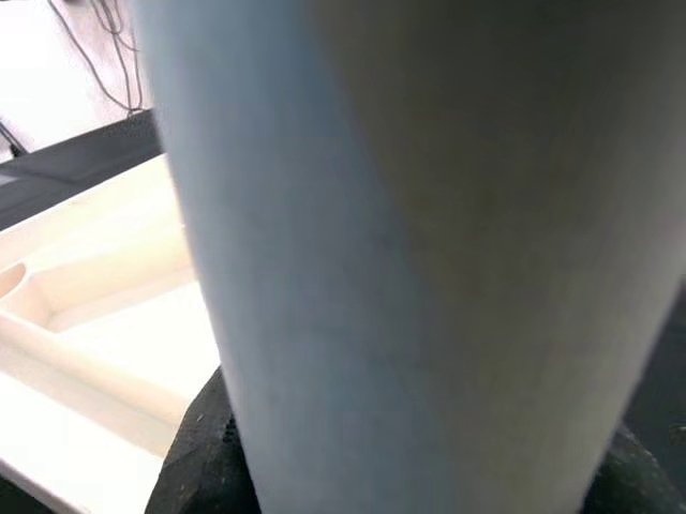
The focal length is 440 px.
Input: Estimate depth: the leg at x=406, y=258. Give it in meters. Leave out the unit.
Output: 0.047
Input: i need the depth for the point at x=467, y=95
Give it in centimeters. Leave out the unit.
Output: 4.0
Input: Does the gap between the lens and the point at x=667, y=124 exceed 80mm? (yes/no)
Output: no
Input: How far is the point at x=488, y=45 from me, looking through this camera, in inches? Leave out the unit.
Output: 1.5
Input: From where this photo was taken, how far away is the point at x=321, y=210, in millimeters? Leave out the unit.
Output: 47
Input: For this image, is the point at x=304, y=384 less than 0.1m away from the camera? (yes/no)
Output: yes
